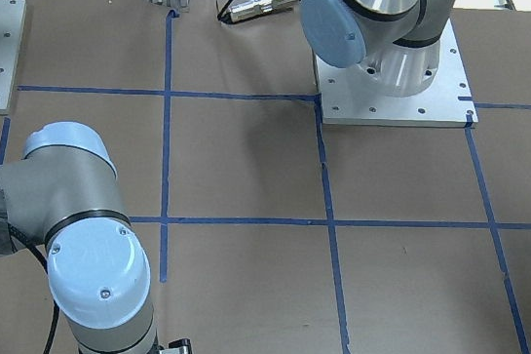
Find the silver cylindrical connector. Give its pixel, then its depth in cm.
(274, 2), 117.5 cm
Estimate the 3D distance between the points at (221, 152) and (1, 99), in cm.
35.1
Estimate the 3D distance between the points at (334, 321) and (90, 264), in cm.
47.2
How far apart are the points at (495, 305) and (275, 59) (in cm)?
54.0
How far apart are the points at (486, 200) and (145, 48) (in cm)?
60.3
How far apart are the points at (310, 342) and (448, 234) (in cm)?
27.8
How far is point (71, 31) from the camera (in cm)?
115.4
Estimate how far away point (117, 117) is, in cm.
105.6
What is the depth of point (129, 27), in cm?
116.1
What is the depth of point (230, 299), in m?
0.912
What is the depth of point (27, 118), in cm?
104.7
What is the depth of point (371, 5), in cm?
85.4
